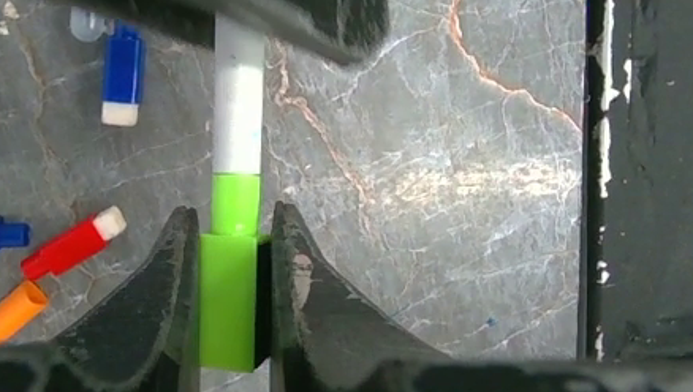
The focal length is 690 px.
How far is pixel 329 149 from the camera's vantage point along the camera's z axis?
254mm

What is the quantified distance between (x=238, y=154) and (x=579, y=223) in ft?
0.614

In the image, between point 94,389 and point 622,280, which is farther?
point 622,280

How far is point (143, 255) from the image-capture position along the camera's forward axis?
0.253m

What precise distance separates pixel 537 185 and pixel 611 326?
2.51 inches

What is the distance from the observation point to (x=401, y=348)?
3.12 inches

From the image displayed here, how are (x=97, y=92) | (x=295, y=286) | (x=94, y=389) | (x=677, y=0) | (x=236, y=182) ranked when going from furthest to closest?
(x=677, y=0), (x=97, y=92), (x=236, y=182), (x=295, y=286), (x=94, y=389)

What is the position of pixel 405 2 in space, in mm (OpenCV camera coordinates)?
(21, -70, 246)

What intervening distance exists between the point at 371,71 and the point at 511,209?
7.5 centimetres

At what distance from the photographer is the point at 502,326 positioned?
280 millimetres

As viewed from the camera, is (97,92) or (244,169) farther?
(97,92)

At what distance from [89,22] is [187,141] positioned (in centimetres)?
5.5

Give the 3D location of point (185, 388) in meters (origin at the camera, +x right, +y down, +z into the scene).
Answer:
(-0.020, 0.023, 0.083)

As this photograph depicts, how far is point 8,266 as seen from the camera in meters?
0.247

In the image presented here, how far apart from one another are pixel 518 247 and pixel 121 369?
0.223 metres

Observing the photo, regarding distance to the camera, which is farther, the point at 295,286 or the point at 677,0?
the point at 677,0

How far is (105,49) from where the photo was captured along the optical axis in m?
0.232

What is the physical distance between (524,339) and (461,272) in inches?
1.47

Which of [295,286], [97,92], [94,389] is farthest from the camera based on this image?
[97,92]

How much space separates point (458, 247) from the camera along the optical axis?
0.270m

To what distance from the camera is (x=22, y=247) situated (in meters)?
0.246

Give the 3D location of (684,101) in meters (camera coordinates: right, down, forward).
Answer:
(0.122, -0.035, 0.268)

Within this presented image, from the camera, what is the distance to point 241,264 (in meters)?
0.121
